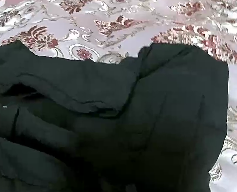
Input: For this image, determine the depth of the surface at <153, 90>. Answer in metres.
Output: 0.228 metres
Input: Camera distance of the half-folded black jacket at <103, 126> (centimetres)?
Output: 21.1 centimetres
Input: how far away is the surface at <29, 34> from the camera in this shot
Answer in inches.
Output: 19.1 inches
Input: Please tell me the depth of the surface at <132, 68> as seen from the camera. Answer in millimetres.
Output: 262 millimetres
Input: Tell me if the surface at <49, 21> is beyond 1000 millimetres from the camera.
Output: no
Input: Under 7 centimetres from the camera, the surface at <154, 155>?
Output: no
